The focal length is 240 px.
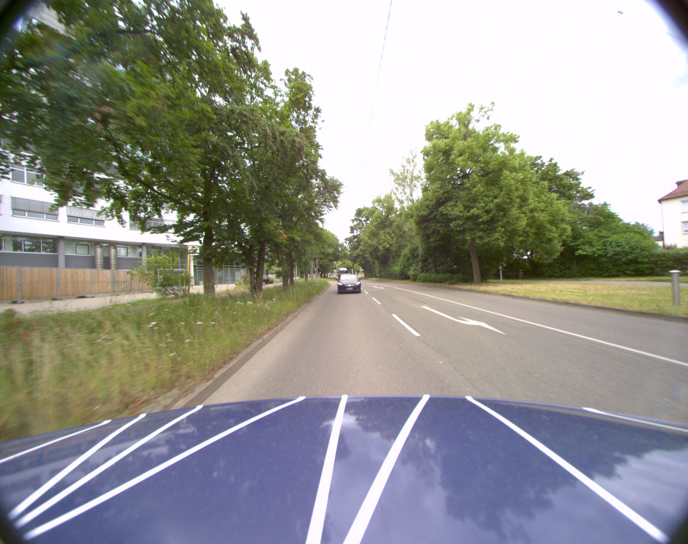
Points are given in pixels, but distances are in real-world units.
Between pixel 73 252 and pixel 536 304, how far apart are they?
150 ft

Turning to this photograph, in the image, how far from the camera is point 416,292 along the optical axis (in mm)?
19256

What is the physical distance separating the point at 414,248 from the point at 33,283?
31.1 metres

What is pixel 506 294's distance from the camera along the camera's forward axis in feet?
44.7

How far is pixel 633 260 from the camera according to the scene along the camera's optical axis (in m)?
18.9

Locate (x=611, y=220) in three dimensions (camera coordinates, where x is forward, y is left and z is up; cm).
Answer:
(2198, -2424, 495)

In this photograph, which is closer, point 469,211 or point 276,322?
point 276,322

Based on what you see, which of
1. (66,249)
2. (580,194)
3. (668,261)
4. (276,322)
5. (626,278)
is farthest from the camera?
(66,249)

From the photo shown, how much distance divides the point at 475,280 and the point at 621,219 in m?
21.2

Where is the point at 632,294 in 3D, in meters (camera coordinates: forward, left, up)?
(11.21, -13.33, -0.94)

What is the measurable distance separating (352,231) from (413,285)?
2944 centimetres

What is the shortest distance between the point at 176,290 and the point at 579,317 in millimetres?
20529

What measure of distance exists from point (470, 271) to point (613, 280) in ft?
35.1

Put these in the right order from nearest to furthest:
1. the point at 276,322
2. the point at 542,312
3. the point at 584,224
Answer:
the point at 276,322, the point at 542,312, the point at 584,224

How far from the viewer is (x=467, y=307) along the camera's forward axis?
1079 centimetres

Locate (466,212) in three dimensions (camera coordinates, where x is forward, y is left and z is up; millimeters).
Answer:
(15672, -7855, 4048)

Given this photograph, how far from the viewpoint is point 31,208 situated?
2540 centimetres

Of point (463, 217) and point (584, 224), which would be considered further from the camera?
point (584, 224)

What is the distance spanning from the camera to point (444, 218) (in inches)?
678

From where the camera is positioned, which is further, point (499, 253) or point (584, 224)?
point (584, 224)

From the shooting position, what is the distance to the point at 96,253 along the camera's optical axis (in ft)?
98.8

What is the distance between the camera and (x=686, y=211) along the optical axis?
31104 mm

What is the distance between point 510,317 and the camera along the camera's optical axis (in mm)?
8473
